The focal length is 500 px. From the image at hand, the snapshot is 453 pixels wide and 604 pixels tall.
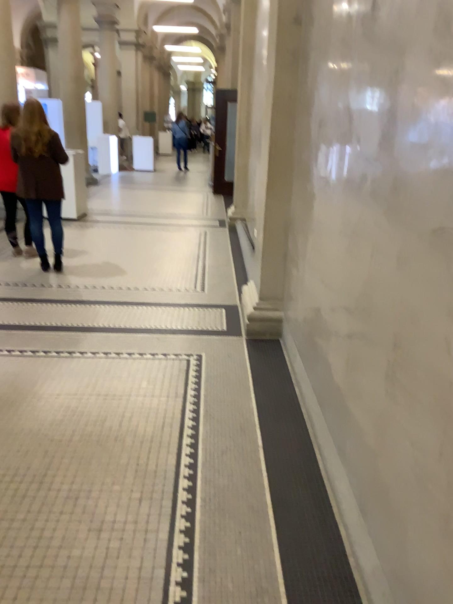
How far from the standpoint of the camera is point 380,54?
5.49ft

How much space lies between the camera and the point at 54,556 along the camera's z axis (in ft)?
6.05

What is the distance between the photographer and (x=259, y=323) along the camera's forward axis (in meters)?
3.83

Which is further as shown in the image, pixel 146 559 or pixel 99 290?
pixel 99 290

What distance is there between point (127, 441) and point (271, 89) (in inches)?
93.9

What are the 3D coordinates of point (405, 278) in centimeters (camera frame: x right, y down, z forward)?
(50, -6, 141)

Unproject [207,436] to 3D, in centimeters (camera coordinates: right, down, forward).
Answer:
(-10, 70, 259)

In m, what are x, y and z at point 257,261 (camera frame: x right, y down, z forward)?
(0.22, -0.29, 3.76)

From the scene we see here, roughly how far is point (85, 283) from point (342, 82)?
338 centimetres

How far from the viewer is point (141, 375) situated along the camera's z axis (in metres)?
3.20

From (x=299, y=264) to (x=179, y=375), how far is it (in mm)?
1049

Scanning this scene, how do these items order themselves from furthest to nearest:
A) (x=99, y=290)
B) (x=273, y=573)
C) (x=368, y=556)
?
(x=99, y=290) → (x=273, y=573) → (x=368, y=556)

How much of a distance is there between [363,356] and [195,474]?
1.02 meters

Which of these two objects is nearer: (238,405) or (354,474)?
(354,474)

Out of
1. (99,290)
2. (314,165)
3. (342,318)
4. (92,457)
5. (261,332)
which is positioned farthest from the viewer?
(99,290)

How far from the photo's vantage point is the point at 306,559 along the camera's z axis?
1882mm

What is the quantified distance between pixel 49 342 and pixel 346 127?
8.39 feet

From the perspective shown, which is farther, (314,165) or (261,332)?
(261,332)

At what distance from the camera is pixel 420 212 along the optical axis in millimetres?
1337

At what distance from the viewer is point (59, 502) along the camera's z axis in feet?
6.89

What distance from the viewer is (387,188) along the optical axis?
1575mm

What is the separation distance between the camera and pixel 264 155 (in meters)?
3.48

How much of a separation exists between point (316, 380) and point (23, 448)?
1.46 metres
